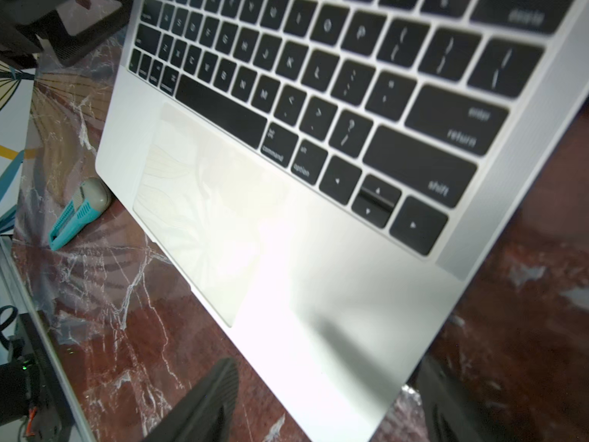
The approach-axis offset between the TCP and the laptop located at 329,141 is 6 cm.
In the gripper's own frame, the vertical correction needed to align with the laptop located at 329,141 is 7 cm up.
